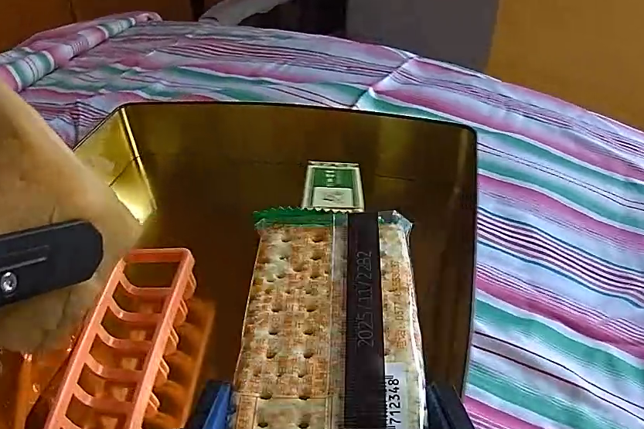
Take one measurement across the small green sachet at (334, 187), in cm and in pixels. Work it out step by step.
Actual span ≈ 3.2 cm
Opposite edges: (305, 186), (362, 188)
Span in the image = √((362 − 305)² + (188 − 186)²) = 57 px
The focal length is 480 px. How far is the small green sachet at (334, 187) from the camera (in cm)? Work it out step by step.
Distance from the camera = focal length × actual span ÷ span in the image = 480 × 3.2 ÷ 57 = 26.9 cm
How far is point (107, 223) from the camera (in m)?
0.139
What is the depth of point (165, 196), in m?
0.328
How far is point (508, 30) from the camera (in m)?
0.826
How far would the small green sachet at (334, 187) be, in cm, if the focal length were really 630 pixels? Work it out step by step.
Distance from the camera = focal length × actual span ÷ span in the image = 630 × 3.2 ÷ 57 = 35.4 cm
